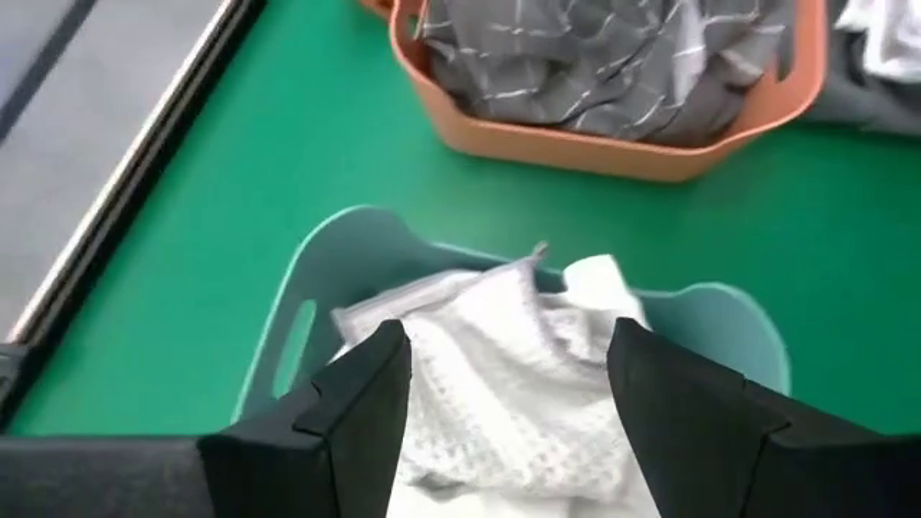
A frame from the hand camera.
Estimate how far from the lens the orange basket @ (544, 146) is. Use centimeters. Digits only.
35.4
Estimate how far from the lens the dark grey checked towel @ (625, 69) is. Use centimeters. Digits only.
33.0
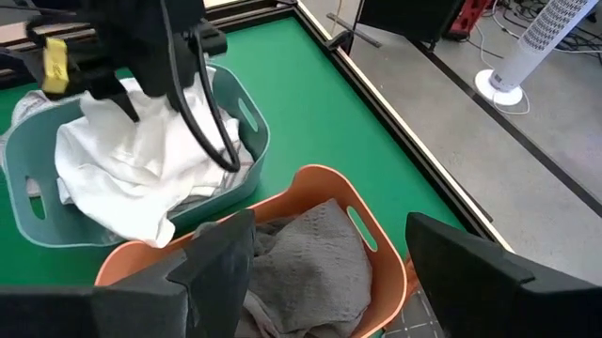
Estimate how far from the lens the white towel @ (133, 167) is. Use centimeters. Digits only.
35.5
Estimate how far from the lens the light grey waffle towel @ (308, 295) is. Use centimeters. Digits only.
29.8
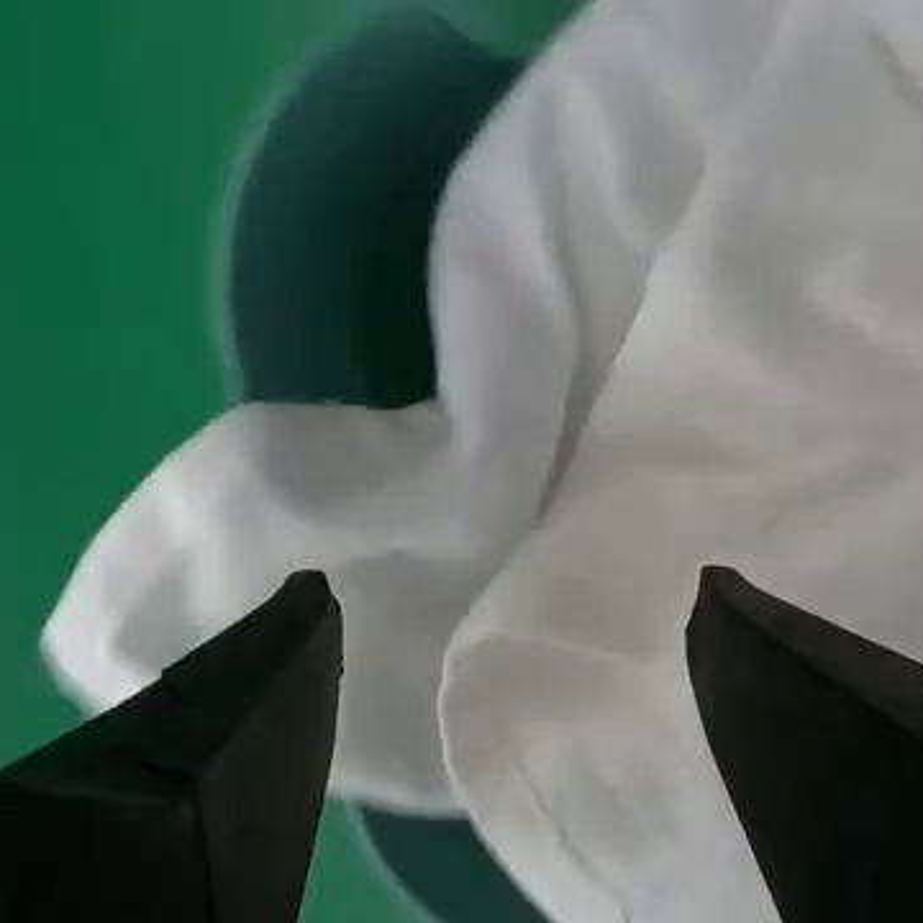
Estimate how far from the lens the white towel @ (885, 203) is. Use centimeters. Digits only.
14.2
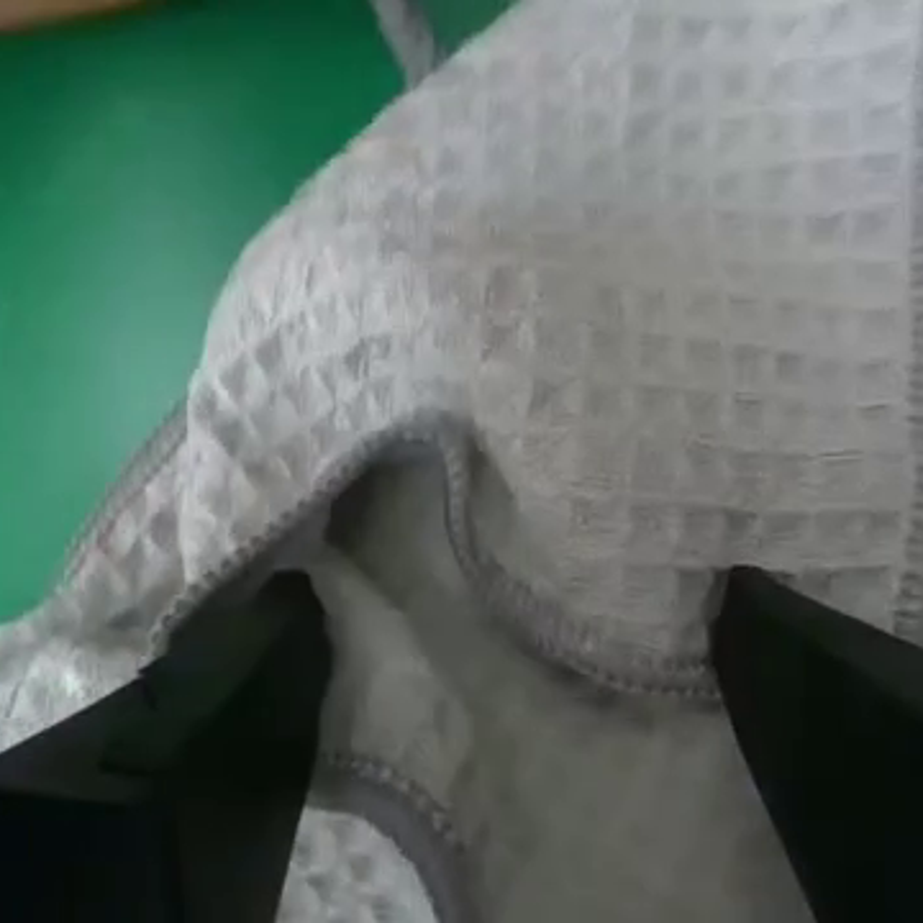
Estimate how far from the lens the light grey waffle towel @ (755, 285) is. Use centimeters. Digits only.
11.1
